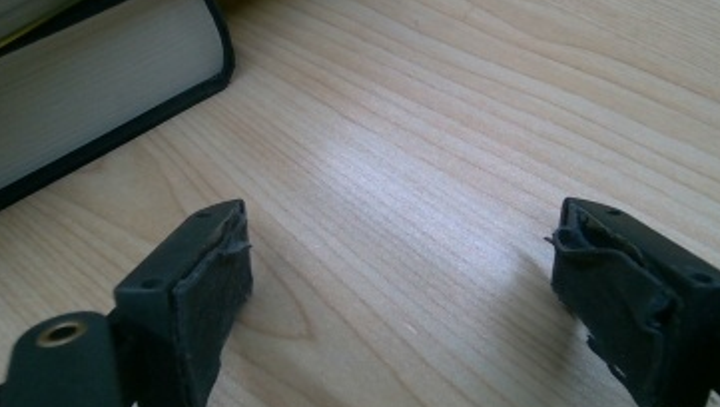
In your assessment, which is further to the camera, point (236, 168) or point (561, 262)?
point (236, 168)

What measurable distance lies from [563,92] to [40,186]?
0.155 m

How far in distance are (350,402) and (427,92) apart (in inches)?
3.59

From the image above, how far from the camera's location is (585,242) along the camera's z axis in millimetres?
83

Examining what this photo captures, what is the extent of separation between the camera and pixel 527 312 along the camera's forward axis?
0.336 ft

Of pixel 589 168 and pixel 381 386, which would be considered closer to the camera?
pixel 381 386

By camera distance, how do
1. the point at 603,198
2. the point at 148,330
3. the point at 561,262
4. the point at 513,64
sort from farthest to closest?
the point at 513,64, the point at 603,198, the point at 561,262, the point at 148,330

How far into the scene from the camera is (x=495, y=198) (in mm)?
117

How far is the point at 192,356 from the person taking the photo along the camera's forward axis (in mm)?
64

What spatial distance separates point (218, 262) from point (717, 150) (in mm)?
141

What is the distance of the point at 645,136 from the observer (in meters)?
0.127

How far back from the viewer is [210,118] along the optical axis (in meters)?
0.130

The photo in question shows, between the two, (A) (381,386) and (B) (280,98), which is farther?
(B) (280,98)

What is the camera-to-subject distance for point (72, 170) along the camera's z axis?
12.0cm

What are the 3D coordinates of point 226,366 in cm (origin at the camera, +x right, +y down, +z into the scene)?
(-3.0, 3.6, 9.7)

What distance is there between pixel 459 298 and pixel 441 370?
0.017m

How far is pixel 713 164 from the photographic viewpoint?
0.402 ft

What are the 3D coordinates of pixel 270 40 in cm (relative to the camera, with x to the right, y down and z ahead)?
(-3.1, -5.5, 14.6)

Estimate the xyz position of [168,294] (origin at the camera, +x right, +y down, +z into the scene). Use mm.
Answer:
(-26, 13, 60)

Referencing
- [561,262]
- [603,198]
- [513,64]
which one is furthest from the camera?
[513,64]

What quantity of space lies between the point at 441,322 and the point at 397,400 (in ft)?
0.065

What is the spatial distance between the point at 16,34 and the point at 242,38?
68mm

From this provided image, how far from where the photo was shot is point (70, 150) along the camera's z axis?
0.119 metres
